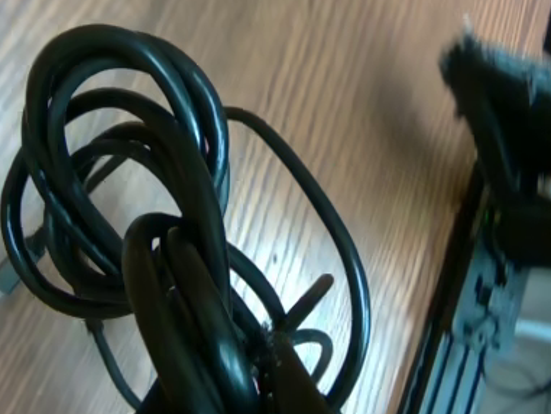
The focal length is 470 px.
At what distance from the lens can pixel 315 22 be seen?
1.101 feet

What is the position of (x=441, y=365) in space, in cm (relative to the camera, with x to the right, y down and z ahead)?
(12.6, 12.1, 37.3)

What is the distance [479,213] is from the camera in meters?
0.390

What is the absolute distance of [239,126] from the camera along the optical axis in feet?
1.002

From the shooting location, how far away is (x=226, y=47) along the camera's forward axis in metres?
0.301

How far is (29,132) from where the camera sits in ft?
0.358

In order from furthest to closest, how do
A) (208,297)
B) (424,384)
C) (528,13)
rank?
(528,13)
(424,384)
(208,297)

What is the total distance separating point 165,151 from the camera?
10.4 centimetres

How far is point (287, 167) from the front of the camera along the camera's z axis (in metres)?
0.320

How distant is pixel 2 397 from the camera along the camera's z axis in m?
0.237

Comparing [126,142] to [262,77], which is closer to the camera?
[126,142]

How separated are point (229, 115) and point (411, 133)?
6.26 inches

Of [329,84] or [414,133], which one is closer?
[329,84]

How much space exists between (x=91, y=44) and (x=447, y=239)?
0.354 metres

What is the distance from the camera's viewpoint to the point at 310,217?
0.333 metres

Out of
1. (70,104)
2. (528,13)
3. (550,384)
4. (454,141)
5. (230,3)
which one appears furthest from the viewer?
(550,384)

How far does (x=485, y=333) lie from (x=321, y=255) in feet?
0.499

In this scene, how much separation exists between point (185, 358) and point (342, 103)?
0.299 metres

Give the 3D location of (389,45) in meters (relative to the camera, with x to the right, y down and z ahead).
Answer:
(0.089, -0.127, 0.370)

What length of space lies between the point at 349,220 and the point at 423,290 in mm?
92

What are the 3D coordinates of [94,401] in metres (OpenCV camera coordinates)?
(-0.102, 0.109, 0.261)

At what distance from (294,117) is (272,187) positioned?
0.169ft

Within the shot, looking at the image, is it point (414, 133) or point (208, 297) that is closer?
point (208, 297)
